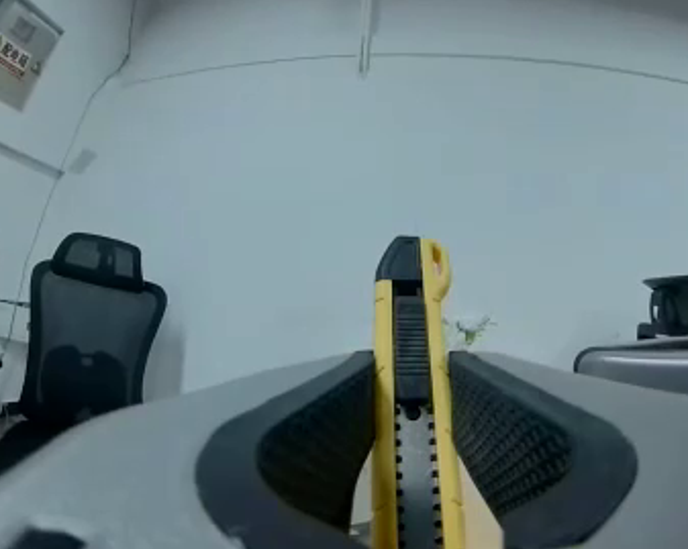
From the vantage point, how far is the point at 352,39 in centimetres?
121.6

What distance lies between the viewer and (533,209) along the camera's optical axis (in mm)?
986

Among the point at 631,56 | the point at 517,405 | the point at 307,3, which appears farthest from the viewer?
the point at 307,3

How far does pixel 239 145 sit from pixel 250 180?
0.635 ft

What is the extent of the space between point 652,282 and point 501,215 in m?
0.560

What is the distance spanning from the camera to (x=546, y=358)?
37.82 inches

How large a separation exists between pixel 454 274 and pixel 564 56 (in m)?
1.150

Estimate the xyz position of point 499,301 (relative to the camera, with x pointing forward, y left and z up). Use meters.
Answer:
(1.019, -0.541, -0.113)

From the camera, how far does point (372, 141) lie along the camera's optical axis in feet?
3.830

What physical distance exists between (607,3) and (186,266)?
8.375ft

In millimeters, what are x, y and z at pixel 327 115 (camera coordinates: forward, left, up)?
(1227, 90, 682)

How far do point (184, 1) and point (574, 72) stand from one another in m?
2.537

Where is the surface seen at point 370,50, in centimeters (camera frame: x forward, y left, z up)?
(119.1, -8.9, 103.9)

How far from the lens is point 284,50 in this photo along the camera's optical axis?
1311mm

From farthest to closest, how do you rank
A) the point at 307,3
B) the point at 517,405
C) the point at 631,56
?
the point at 307,3 → the point at 631,56 → the point at 517,405

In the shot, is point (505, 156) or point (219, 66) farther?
point (219, 66)

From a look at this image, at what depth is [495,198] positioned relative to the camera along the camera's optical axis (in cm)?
102.9

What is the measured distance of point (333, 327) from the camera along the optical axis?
1.186 metres

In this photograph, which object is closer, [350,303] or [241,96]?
[350,303]

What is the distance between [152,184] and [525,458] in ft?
5.936

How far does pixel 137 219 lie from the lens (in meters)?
1.480

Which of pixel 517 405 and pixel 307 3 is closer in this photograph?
pixel 517 405

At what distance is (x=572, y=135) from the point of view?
3.070 ft
